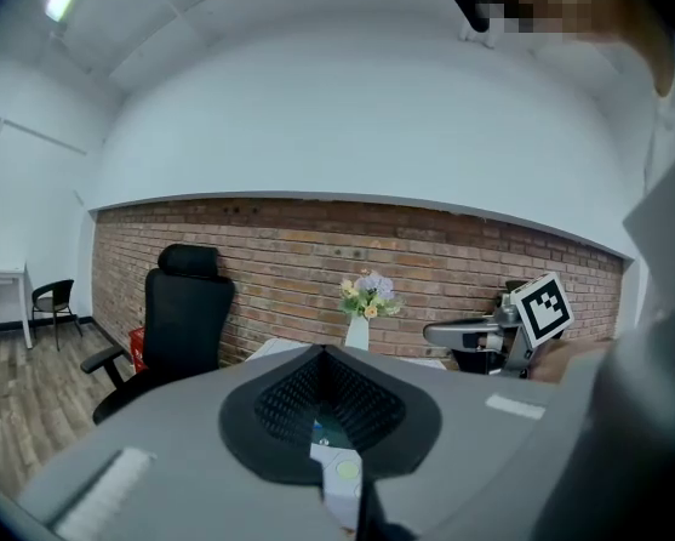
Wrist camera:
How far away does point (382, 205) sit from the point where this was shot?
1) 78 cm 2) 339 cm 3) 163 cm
1
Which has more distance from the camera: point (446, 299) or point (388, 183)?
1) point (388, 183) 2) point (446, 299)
2
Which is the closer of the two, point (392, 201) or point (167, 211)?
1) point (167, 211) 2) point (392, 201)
2
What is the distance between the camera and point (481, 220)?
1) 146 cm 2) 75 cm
2
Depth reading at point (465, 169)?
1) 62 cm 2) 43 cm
1
